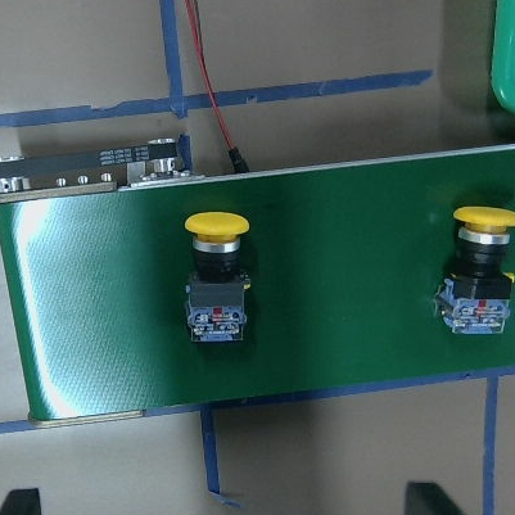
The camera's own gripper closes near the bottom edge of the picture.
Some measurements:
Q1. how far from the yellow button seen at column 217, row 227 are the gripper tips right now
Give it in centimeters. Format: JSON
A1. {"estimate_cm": 22}

